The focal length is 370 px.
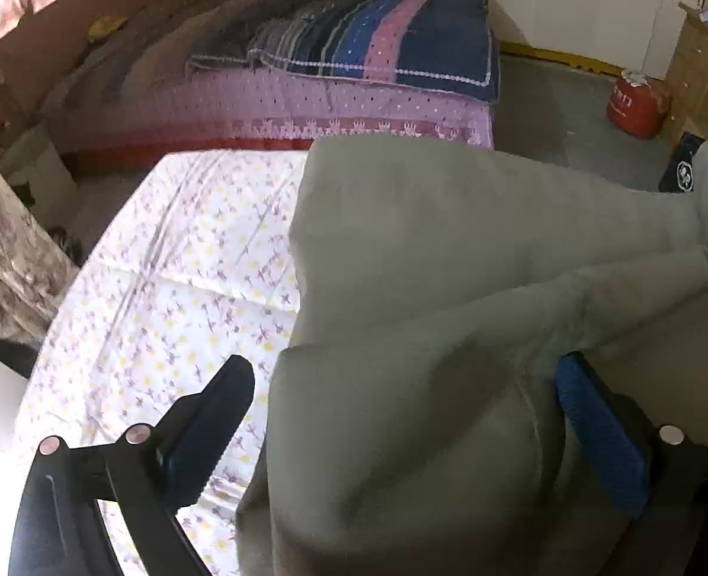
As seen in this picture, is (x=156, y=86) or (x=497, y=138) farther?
(x=497, y=138)

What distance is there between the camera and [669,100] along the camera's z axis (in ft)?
3.659

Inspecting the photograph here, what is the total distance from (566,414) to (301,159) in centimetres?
19.8

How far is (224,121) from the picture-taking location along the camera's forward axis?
111.4 centimetres

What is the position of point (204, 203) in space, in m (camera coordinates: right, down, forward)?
(-0.094, -0.050, 0.209)

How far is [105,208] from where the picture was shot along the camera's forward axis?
1.381m

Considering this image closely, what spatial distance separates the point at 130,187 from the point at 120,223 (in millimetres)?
1555

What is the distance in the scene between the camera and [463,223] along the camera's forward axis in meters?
0.118

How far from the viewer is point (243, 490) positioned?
0.403ft

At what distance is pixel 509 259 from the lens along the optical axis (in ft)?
0.373

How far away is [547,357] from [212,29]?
1510 mm

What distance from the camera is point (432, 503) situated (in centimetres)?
8.3

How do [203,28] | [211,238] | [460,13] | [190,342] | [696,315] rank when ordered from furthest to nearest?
[203,28], [460,13], [211,238], [190,342], [696,315]

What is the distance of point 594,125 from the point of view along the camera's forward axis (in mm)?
1368

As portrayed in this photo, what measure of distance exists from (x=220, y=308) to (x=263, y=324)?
2.5 centimetres

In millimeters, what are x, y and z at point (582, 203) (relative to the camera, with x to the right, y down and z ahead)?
(91, -33, 124)

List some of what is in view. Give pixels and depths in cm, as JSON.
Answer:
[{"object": "floral cloth", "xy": [176, 256], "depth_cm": 18.9}, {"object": "large grey-green garment", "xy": [460, 292], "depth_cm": 10.9}]

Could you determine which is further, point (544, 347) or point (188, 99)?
point (188, 99)
